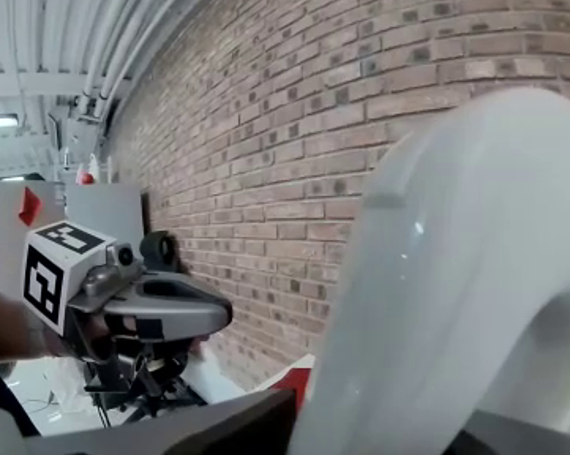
**Let me know whether the surface at (122, 318) is farther from the camera than 0.4 m. Reply YES or NO.**
NO

**Tell me the distance from the camera to the surface at (491, 201). Round it. Tell me briefly.**
Estimated at 0.04 m.

**what is distance of the surface at (255, 141) to the camera
Round it. Tell me briefly.**
It's about 0.82 m away.

**Estimate the depth separation of the surface at (165, 198) relative to the surface at (152, 424). Round it. Tell me briefly.**
Just about 1.37 m.

**I'm trying to figure out if the surface at (286, 103) or the surface at (248, 329) is closer to the camera. Which? Tell me briefly.**
The surface at (286, 103) is the nearer one.

